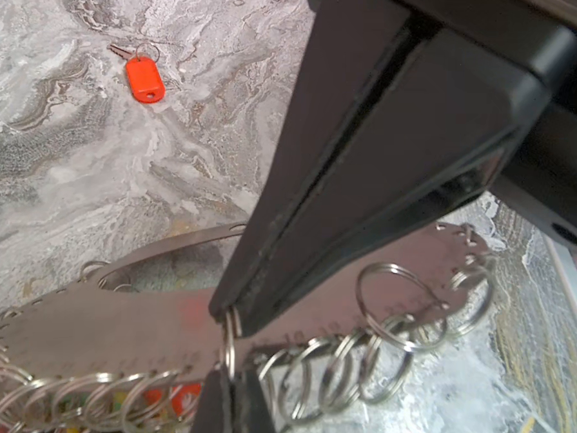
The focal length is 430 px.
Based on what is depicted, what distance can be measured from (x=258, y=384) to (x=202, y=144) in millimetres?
198

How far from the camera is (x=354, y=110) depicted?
0.090 metres

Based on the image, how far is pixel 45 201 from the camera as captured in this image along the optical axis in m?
0.220

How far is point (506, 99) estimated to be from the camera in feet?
0.254

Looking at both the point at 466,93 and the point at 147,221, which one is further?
the point at 147,221

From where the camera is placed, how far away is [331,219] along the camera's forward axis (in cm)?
9.3

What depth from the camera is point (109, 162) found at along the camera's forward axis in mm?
244

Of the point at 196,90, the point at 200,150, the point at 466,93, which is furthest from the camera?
the point at 196,90

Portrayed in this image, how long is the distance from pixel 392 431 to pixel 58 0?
0.378m

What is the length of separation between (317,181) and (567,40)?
0.164ft

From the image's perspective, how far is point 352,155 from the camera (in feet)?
0.293

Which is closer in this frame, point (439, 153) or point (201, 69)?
point (439, 153)

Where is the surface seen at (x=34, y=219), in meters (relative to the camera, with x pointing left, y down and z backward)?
(0.131, 0.001, -0.213)

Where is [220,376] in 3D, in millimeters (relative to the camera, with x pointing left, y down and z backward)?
(15, 29, -93)

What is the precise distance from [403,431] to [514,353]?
71mm

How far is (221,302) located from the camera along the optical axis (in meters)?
0.106

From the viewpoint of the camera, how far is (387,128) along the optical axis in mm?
86
